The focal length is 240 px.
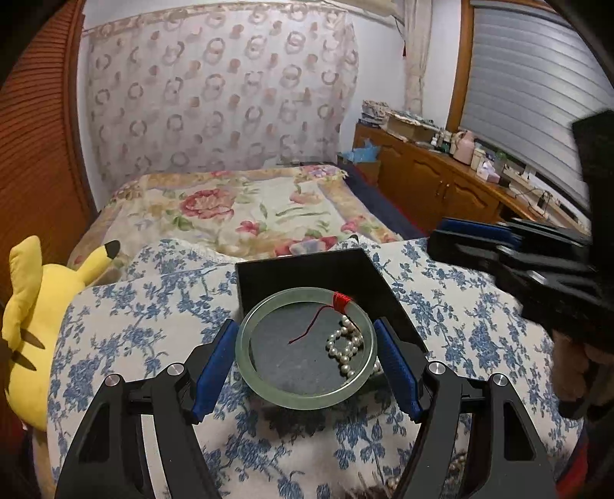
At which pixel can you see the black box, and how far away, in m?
(307,269), 0.229 m

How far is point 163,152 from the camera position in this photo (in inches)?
59.30

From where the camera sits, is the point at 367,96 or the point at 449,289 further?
the point at 367,96

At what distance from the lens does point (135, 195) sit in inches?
35.13

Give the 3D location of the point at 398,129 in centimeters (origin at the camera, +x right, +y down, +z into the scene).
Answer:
(70.2, -101.5, 151.9)

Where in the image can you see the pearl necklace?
(347, 345)

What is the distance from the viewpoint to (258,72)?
138.1 centimetres

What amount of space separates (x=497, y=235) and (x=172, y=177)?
1.379m

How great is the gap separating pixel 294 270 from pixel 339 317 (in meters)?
0.104

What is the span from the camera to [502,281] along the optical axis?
8.1 cm

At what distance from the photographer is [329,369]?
104mm

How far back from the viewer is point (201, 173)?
1.182 meters

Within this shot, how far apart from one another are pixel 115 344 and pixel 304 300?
0.703 feet

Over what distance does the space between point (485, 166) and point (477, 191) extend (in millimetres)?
210

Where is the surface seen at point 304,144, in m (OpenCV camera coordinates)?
(-0.021, -1.030, 1.914)

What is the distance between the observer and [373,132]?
5.750ft

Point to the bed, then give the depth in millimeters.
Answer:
(262,206), 976 millimeters

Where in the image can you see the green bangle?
[304,397]

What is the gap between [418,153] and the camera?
4.566ft

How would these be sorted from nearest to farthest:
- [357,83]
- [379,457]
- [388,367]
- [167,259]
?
[388,367] < [379,457] < [167,259] < [357,83]

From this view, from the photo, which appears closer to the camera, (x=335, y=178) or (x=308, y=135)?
(x=335, y=178)
